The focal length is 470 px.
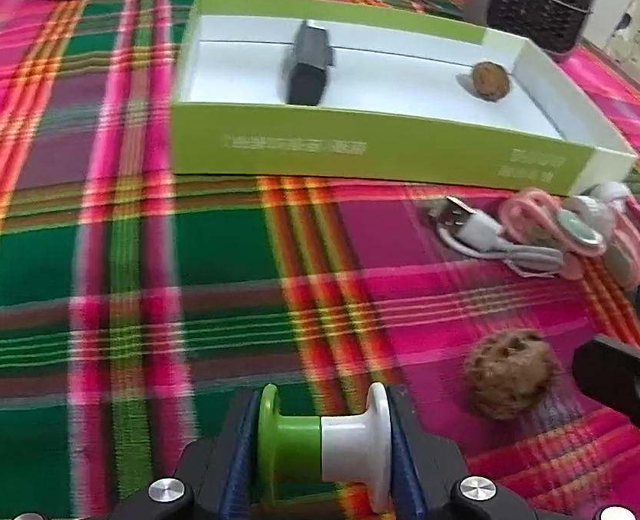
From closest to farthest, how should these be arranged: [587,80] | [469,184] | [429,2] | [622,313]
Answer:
[622,313] → [469,184] → [587,80] → [429,2]

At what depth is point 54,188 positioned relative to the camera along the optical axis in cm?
18.0

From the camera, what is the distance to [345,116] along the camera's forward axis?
181 mm

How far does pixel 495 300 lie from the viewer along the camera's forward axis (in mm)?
177

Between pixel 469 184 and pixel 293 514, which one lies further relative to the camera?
pixel 469 184

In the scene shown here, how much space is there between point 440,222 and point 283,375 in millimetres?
93

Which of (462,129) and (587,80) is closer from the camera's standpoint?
(462,129)

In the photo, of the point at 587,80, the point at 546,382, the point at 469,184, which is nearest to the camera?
the point at 546,382

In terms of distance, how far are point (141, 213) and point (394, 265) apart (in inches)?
3.99

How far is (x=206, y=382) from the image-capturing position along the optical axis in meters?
0.137

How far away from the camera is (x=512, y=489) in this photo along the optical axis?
0.127m

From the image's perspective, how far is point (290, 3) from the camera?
27.1 cm

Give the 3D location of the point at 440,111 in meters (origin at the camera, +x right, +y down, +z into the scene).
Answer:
(0.071, -0.089, 0.264)

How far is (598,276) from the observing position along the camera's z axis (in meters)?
0.198

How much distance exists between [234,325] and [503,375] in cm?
8.7

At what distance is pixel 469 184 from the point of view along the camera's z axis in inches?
8.62

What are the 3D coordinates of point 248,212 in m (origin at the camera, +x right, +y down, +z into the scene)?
(-0.029, -0.019, 0.187)

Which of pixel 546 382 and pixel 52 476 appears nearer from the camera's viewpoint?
pixel 52 476

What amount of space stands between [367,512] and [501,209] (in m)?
0.143

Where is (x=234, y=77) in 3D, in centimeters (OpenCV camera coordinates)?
(-4.9, -10.4, 25.2)

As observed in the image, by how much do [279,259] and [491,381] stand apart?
8.6cm

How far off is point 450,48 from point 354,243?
0.208 metres

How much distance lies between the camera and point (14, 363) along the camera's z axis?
0.128 meters
